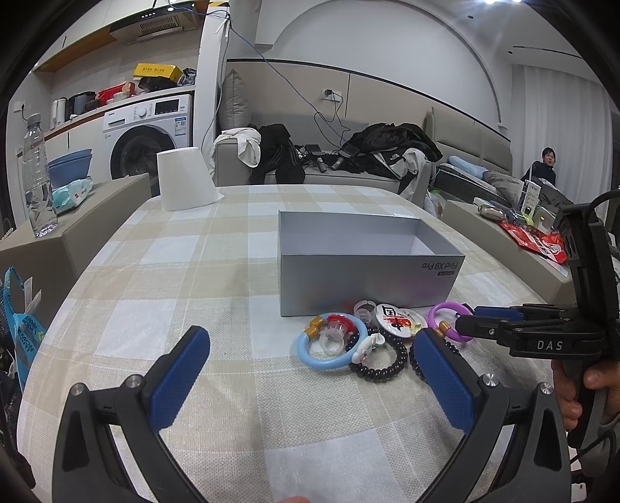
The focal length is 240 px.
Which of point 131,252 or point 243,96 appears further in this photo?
point 243,96

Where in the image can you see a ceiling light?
[492,0]

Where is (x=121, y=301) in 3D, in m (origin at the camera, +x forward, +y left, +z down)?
(0.189, 0.196, 0.040)

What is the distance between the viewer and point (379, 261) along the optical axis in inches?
7.41

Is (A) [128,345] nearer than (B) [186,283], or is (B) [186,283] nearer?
(A) [128,345]

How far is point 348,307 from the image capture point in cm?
20.9

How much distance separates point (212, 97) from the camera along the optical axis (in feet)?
3.33

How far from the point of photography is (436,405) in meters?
0.14

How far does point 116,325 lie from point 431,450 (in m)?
0.27

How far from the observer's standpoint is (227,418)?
121 mm

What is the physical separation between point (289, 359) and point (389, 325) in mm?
86

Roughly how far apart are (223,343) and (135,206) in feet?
1.64

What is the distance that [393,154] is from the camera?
4.480ft

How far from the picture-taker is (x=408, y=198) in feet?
4.60

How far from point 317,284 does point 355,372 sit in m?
0.08

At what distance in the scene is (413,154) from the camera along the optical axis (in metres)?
1.28

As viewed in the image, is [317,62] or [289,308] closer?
[289,308]

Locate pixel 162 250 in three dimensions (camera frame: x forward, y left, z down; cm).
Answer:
(28.0, 20.0, -1.8)
